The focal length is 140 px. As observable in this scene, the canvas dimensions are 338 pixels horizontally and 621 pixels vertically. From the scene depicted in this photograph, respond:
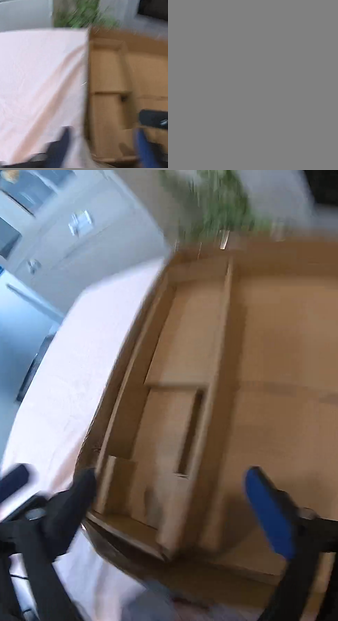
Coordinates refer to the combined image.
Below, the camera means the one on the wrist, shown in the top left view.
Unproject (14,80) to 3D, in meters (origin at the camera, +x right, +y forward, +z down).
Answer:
(-0.173, 0.331, -0.009)

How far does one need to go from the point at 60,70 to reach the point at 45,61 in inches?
2.14

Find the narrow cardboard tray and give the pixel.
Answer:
(106, 93)

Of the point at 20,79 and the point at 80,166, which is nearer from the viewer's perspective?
the point at 80,166

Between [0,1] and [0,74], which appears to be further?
[0,1]

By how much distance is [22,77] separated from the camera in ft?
1.11

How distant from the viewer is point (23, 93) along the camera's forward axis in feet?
1.01

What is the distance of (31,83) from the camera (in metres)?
0.33

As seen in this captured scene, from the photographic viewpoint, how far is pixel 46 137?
0.24 metres

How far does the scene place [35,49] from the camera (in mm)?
422

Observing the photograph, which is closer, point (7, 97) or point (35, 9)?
point (7, 97)

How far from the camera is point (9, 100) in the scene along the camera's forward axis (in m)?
0.29

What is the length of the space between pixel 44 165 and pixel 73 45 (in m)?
0.41

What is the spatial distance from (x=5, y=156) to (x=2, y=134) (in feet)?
0.15

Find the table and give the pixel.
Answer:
(8, 93)

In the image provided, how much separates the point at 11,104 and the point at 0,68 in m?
0.14

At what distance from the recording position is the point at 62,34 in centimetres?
49.1

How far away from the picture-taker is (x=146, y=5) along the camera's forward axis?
26.49 inches

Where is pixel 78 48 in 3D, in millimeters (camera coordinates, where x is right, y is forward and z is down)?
(-17, 436, -110)
